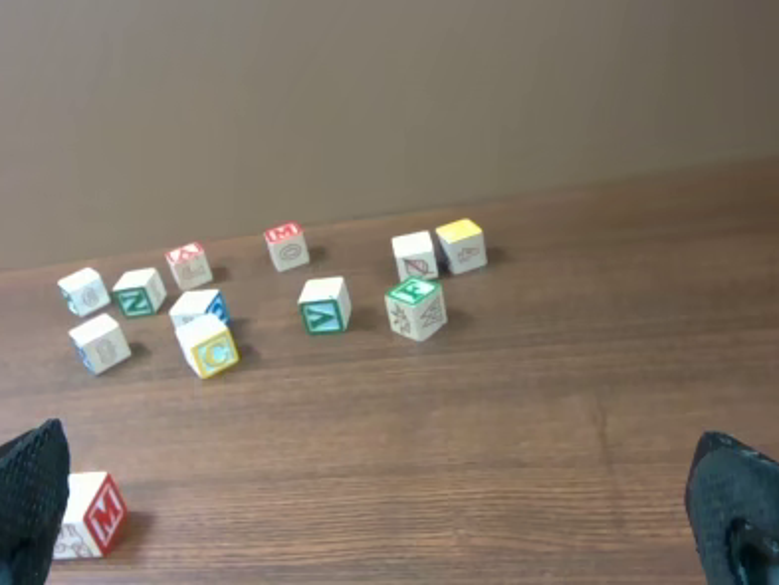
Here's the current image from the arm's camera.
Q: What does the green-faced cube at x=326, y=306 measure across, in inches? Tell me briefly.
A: For the green-faced cube at x=326, y=306, the width is 1.4 inches.
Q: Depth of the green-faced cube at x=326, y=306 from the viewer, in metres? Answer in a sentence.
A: The camera sees the green-faced cube at x=326, y=306 at a depth of 0.461 metres.
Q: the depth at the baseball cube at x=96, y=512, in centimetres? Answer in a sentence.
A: Along the camera's viewing axis, the baseball cube at x=96, y=512 is 32.2 centimetres out.
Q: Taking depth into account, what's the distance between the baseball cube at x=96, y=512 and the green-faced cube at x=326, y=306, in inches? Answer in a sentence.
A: A straight line from the baseball cube at x=96, y=512 to the green-faced cube at x=326, y=306 would be 7.7 inches long.
